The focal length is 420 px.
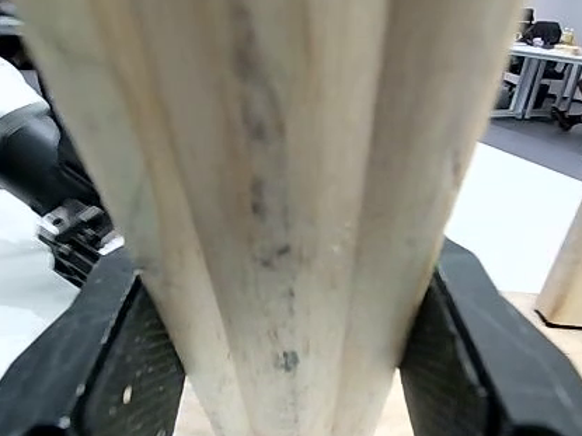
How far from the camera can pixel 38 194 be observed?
0.227m

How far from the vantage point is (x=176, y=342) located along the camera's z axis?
0.073 metres

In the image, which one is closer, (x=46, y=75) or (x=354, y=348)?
(x=46, y=75)

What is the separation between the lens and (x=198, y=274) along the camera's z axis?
0.060 m

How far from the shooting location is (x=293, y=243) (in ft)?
0.179

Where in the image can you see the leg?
(272, 126)

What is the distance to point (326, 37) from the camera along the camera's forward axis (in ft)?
0.125

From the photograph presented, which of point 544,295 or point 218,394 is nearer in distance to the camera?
point 218,394

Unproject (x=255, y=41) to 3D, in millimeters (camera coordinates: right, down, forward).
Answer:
(-3, -16, 38)

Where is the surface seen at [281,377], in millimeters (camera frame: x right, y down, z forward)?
(-2, 28, 75)

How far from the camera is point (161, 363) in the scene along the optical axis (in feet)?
0.231

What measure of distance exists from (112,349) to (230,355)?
2.1 centimetres

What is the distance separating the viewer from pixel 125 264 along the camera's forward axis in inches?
2.80

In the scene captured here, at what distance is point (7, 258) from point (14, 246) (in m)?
0.014

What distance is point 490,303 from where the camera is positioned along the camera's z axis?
0.205ft

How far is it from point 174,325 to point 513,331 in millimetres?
50

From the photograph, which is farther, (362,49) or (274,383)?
(274,383)

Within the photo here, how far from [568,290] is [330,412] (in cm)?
20.1
